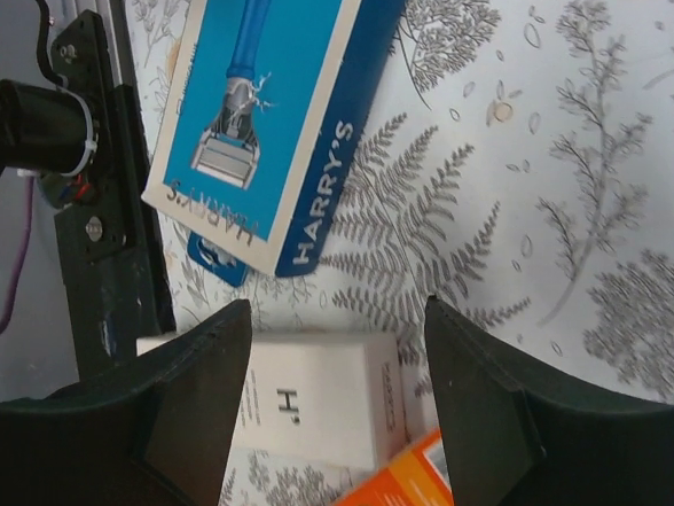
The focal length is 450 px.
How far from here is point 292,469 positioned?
26.3 cm

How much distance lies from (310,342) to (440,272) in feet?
0.228

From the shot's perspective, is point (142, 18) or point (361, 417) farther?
point (142, 18)

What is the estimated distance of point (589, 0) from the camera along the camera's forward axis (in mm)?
173

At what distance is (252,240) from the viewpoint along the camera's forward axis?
0.227m

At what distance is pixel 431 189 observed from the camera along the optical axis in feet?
0.694

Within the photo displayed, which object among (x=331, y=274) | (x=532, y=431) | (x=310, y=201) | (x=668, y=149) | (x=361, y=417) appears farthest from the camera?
(x=331, y=274)

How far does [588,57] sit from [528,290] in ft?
0.314

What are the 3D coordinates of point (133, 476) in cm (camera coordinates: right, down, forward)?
(-3.0, 3.3, 6.7)

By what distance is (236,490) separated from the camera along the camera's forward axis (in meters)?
0.289

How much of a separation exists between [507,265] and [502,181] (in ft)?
0.119

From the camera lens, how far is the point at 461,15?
201mm

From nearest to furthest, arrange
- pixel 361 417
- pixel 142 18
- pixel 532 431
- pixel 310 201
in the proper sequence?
pixel 532 431 < pixel 361 417 < pixel 310 201 < pixel 142 18

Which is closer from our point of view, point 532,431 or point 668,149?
point 532,431

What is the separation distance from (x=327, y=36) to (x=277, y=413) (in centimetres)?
17.8

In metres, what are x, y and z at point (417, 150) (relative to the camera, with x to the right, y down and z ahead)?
(0.039, -0.049, 0.215)

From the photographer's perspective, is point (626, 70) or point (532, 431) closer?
point (532, 431)

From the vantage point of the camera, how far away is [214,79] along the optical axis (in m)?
0.242

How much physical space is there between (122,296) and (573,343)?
0.318m

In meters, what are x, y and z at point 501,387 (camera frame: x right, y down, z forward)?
(0.029, 0.024, 0.079)

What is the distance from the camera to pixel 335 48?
0.198m

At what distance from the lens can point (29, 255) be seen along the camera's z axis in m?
0.442

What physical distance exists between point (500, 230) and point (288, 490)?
19.3 centimetres
